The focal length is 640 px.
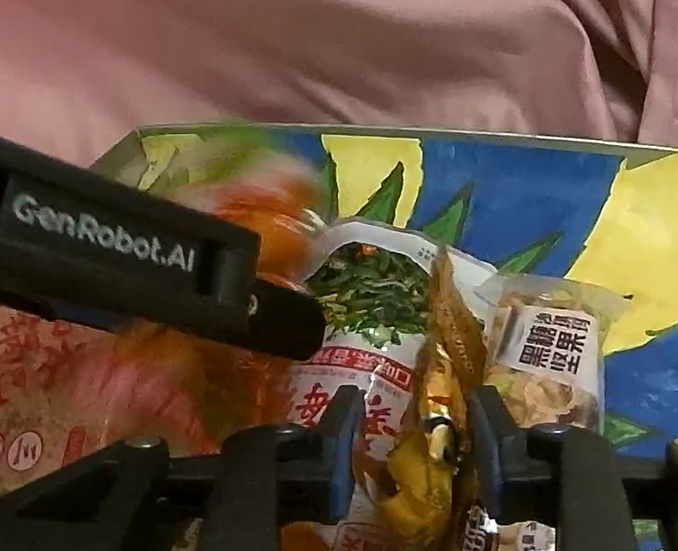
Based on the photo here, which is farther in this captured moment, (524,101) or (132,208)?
(524,101)

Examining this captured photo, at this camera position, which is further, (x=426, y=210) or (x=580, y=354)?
(x=426, y=210)

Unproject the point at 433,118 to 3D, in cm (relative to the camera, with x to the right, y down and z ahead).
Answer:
(5.0, -8.5, 33.7)

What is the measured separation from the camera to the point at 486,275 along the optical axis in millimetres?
245

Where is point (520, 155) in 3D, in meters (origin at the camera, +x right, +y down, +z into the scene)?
(0.086, -0.057, 0.293)

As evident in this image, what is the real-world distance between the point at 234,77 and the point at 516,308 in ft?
0.695

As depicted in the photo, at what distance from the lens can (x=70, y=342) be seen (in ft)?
0.721

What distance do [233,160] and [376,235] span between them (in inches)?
4.79

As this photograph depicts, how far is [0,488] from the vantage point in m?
0.186

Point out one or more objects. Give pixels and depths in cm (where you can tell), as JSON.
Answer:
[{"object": "nut packet", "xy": [549, 352], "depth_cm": 18.8}, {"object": "gold packet", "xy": [450, 343]}]

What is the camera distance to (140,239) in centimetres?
10.1

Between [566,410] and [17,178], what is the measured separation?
0.149 m

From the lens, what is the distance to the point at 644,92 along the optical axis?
29.6 centimetres

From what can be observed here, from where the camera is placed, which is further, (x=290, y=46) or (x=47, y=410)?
(x=290, y=46)

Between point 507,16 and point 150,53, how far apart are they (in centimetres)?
19.9

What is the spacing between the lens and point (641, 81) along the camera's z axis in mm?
296

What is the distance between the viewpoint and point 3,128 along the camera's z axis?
0.412 metres

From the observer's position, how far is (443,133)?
304 millimetres
